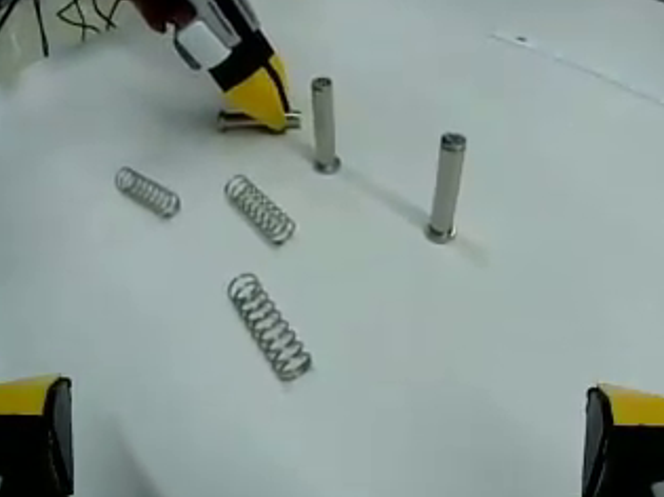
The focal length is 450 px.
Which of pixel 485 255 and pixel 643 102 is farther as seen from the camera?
pixel 643 102

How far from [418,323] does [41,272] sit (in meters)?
0.207

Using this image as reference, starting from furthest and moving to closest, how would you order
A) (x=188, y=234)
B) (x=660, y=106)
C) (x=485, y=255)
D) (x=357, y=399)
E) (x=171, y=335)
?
1. (x=660, y=106)
2. (x=188, y=234)
3. (x=485, y=255)
4. (x=171, y=335)
5. (x=357, y=399)

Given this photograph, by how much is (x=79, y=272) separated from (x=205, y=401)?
112 millimetres

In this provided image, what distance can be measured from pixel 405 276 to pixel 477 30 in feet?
1.232

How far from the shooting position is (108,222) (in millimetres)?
248

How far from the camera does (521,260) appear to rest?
8.42 inches

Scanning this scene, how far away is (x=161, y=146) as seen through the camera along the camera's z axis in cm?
30.4

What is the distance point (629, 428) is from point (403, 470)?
0.097m

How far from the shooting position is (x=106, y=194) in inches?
10.52

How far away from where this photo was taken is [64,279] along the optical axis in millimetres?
216

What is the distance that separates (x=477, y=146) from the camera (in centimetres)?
28.5

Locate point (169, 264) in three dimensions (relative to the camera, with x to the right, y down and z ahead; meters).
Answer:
(-0.084, 0.010, 0.223)

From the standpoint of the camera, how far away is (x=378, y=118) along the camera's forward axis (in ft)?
1.026

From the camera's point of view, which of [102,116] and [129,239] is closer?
[129,239]

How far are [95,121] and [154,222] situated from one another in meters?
0.170

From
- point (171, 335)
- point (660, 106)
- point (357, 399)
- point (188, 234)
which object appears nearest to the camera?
point (357, 399)

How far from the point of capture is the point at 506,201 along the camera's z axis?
24.6 cm

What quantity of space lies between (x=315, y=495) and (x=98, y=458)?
0.288ft

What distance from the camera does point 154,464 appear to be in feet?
0.491

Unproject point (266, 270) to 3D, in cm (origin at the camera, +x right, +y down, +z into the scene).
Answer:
(-3.2, 1.1, 21.9)

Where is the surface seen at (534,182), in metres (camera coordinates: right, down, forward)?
(0.126, -0.039, 0.256)

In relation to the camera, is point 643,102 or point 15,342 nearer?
point 15,342
